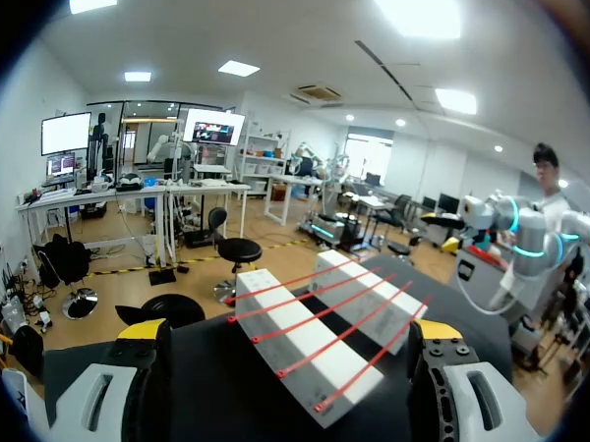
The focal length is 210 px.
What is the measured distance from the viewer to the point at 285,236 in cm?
294.8

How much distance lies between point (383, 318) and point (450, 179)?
509.1cm

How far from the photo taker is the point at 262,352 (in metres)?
0.297

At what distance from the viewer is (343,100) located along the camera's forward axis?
383.3 cm

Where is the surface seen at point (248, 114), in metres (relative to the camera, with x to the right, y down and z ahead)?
(-1.064, -2.487, 4.299)

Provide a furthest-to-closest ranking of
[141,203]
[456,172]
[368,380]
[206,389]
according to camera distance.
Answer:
[456,172] → [141,203] → [206,389] → [368,380]

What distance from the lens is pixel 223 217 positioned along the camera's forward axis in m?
1.482

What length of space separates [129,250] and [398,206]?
3.611 metres

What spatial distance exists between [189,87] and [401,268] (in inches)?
210.70

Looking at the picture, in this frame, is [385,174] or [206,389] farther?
[385,174]

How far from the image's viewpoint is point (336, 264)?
458 mm

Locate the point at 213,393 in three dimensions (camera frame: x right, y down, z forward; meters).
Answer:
(-0.119, 0.250, 0.208)

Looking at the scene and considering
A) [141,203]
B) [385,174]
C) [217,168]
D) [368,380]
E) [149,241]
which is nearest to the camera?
[368,380]

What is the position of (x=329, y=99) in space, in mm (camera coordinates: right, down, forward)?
(765, -2671, 3970)

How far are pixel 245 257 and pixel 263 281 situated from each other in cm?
105.5

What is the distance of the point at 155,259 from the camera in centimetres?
163.3

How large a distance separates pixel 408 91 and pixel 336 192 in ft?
6.867

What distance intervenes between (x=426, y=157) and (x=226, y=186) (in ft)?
15.683

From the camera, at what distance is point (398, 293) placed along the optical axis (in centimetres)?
37.3

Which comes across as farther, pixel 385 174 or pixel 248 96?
pixel 385 174

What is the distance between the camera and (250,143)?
4428 mm

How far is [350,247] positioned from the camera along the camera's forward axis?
2.883 metres

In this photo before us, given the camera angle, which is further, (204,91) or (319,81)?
(204,91)
